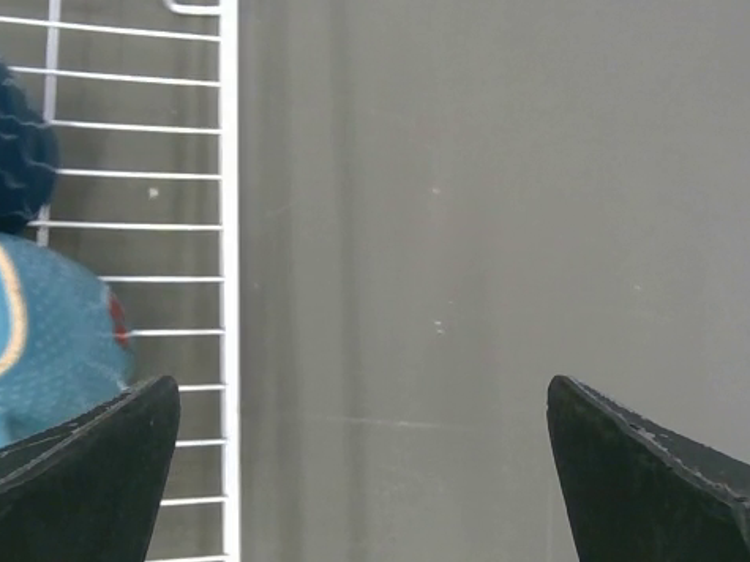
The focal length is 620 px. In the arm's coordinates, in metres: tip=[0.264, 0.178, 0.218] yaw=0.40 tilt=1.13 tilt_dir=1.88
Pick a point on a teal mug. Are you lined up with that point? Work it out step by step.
Teal mug: at (0, 340)
Where the gripper would land if it went straight down: (294, 430)
Error right in the picture: about -0.100 m
Error up in the picture: about 0.017 m
Picture right, in the arm's axes = (cos(yaw), sin(yaw)) = (cos(0.40), sin(0.40)) = (0.921, 0.389)
Picture up, in the arm's axes = (-sin(yaw), cos(yaw)) = (-0.389, 0.921)
Move = error right * picture right + error up * picture up = -0.100 * (0.921, 0.389) + 0.017 * (-0.389, 0.921) = (-0.099, -0.023) m
Target = tip + move = (0.264, 0.178) + (-0.099, -0.023) = (0.165, 0.155) m
Length of the move = sqrt((-0.099)^2 + (-0.023)^2) = 0.102 m
Lined up (within 0.02 m)? 0.102 >= 0.02, so no
